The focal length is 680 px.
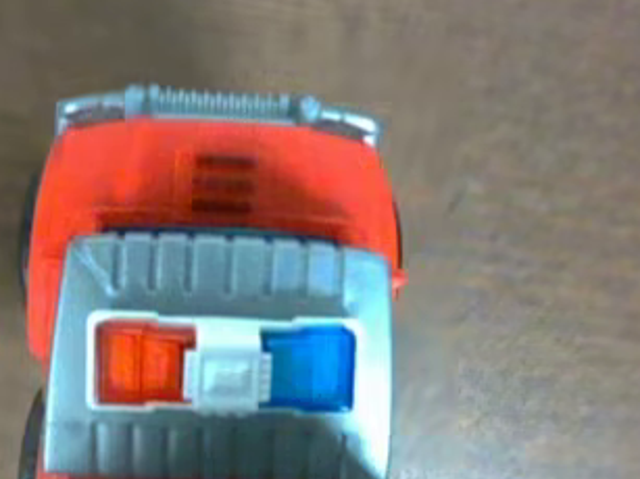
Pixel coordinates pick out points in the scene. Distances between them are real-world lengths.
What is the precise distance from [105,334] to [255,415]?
0.070 ft

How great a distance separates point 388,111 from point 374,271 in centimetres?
11.2

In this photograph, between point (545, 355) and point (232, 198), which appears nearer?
point (232, 198)

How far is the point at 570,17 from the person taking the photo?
204 mm

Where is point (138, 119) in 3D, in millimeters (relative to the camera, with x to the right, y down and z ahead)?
(-27, -18, 98)

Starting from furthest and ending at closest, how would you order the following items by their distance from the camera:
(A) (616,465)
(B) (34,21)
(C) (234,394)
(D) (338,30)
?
1. (A) (616,465)
2. (D) (338,30)
3. (B) (34,21)
4. (C) (234,394)

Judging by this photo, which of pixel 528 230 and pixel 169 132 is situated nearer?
pixel 169 132

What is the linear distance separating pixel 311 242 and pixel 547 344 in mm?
138

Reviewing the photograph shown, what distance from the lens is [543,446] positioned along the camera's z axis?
0.680 feet

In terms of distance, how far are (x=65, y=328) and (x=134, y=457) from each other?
1.9 centimetres

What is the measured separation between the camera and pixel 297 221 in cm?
9.7

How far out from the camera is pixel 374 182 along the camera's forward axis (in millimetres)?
103

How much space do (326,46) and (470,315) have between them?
0.276ft

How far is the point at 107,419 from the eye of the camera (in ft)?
0.264

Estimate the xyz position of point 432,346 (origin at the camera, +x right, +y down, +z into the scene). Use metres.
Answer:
(0.030, 0.030, 0.197)

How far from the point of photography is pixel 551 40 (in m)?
0.203

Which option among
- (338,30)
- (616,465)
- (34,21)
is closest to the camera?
(34,21)

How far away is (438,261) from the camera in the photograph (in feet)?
0.646

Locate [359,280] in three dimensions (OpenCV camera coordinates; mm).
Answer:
(4, 5, 87)

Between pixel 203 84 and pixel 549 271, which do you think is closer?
pixel 203 84

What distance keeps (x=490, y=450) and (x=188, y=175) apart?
145 millimetres

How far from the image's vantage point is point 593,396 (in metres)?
0.210

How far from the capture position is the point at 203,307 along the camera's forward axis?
82mm
